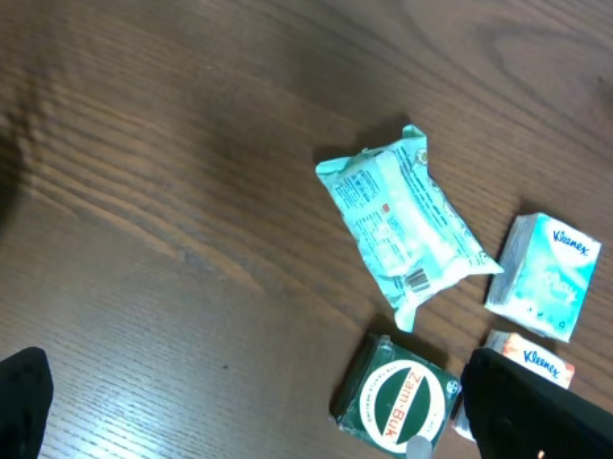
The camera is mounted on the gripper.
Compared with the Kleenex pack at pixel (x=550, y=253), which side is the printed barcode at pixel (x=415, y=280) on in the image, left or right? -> left
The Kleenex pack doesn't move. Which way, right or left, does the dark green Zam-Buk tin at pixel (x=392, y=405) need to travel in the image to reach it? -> right
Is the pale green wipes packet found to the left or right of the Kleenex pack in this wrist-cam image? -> left
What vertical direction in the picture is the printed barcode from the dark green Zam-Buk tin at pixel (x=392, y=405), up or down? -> up
